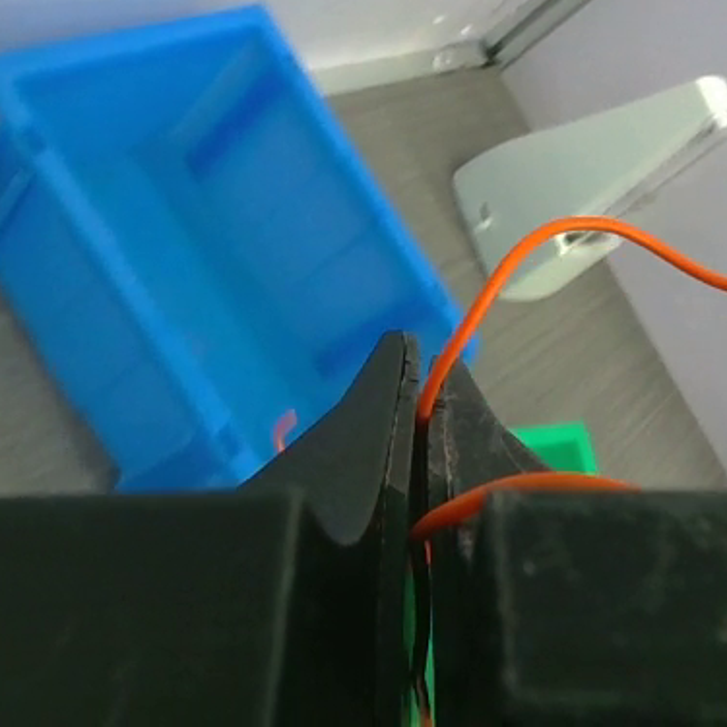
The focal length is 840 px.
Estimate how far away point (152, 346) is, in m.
0.31
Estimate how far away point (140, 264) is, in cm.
43.8
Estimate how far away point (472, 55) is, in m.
0.73
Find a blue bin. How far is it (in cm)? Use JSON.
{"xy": [181, 231], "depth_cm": 46.1}
